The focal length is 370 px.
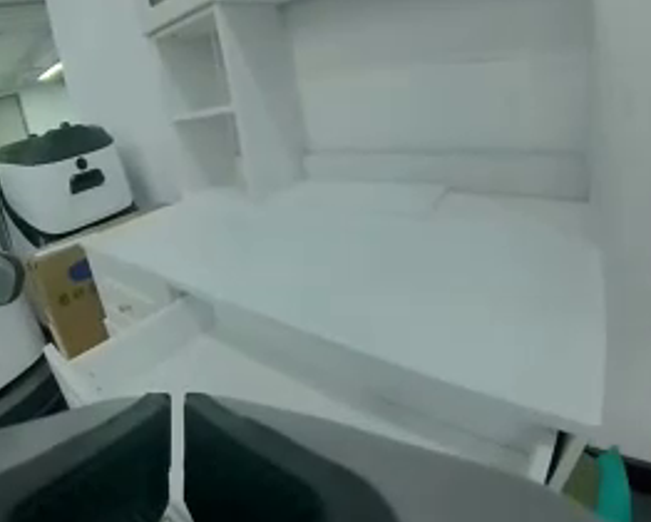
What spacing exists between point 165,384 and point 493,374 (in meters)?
0.447

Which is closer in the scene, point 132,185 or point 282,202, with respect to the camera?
point 282,202

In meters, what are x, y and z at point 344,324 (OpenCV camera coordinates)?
(0.023, 0.075, 0.467)

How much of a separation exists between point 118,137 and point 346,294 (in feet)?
5.295

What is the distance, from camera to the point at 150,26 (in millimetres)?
814

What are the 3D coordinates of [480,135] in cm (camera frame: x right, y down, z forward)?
(34.6, -25.7, 81.9)

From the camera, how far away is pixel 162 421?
0.328 feet

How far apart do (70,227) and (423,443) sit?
1378 millimetres

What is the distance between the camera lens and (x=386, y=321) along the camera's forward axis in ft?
1.542

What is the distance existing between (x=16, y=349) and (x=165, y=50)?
116.9cm

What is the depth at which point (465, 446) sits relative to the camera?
0.455 metres

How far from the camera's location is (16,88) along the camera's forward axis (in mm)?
3031

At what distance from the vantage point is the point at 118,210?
4.705 feet

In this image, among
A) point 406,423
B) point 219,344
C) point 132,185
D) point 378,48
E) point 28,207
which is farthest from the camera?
point 132,185

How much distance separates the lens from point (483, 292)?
512 millimetres

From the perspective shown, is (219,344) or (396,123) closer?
(219,344)

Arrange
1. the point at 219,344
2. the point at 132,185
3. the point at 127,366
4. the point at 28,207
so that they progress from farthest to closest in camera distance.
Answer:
the point at 132,185 → the point at 28,207 → the point at 219,344 → the point at 127,366

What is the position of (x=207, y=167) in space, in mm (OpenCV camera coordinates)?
(-353, -288, 1095)

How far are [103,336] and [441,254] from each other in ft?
3.651

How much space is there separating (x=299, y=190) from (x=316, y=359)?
0.545m

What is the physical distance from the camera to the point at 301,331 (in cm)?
46.7

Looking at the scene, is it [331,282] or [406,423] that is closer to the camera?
[406,423]

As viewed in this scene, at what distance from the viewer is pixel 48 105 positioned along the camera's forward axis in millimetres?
3368
